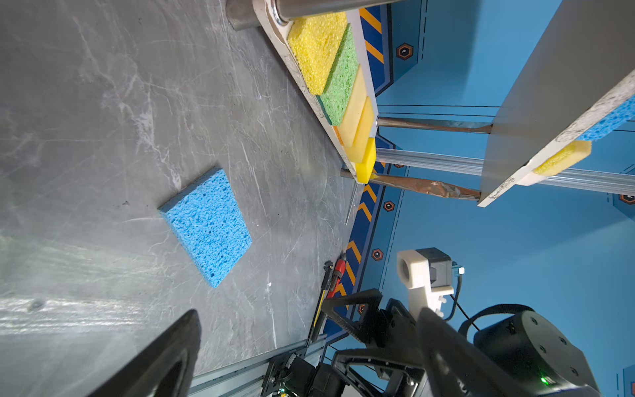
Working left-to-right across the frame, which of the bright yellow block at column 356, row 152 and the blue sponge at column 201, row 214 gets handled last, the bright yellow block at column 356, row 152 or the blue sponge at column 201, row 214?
The bright yellow block.
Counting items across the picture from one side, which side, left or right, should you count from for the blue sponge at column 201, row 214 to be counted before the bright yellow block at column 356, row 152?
Left.
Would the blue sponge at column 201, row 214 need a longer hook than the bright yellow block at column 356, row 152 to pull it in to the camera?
No.
